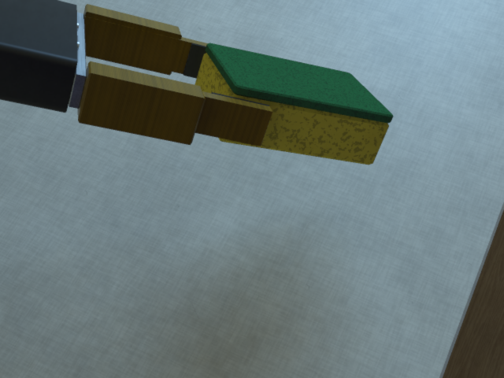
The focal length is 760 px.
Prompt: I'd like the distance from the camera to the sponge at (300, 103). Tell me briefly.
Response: Around 459 mm.

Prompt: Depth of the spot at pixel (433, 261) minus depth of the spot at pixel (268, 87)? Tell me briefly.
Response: 96 mm more distance.

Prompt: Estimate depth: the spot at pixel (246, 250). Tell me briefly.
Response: Roughly 562 mm from the viewpoint.

